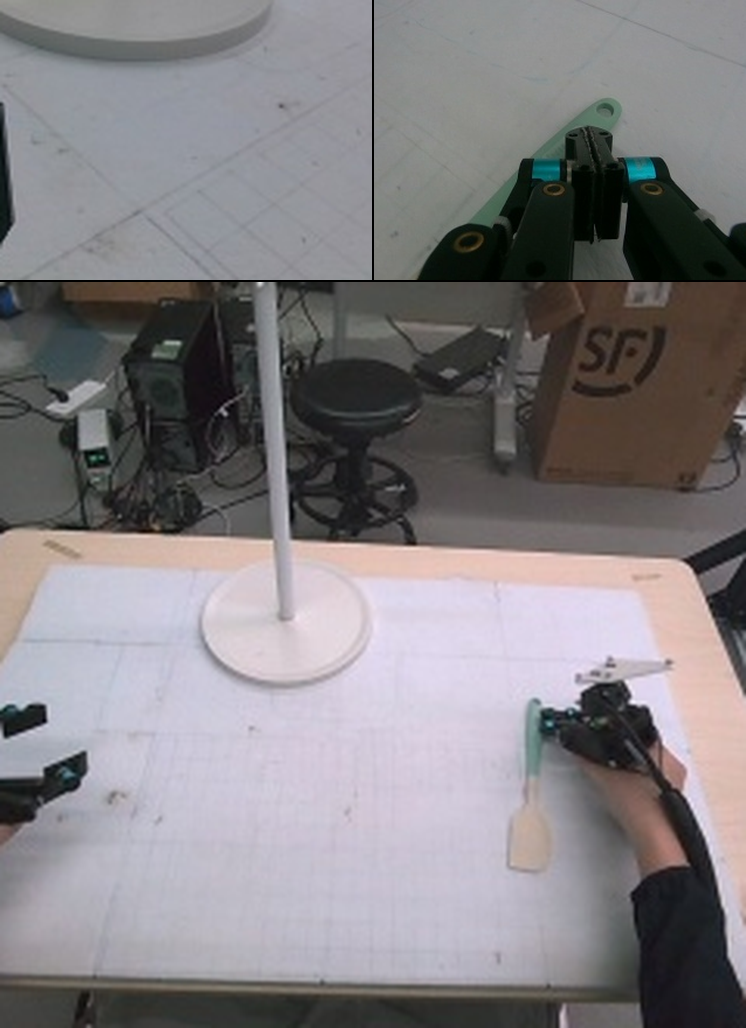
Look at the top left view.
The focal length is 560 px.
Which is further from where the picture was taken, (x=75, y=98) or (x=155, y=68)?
(x=155, y=68)

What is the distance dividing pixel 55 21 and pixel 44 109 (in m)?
0.069

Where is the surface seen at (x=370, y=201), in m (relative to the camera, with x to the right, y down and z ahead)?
(0.080, 0.026, 0.246)

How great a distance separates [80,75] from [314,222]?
143 mm

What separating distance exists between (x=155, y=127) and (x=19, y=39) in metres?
0.107

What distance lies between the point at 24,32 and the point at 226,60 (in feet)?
0.388

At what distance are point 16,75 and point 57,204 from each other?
9.8cm

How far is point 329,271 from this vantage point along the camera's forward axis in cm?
21.1

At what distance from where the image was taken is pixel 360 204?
0.796 ft

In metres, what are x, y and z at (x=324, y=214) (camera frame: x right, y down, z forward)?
(0.057, 0.030, 0.235)

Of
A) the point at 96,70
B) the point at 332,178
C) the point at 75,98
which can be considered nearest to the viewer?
the point at 332,178

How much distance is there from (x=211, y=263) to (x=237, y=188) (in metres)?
0.043

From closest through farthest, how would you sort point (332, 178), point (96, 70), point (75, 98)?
point (332, 178), point (75, 98), point (96, 70)

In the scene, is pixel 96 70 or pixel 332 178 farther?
pixel 96 70

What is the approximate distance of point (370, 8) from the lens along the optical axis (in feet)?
1.374

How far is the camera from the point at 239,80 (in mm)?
313

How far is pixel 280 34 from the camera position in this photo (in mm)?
365

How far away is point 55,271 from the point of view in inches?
7.67

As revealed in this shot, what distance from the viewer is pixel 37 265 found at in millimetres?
196

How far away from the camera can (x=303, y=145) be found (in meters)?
0.272

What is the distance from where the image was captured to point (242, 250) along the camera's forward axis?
21.4 cm

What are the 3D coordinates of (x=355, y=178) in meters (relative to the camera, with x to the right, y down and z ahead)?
(0.077, 0.017, 0.257)
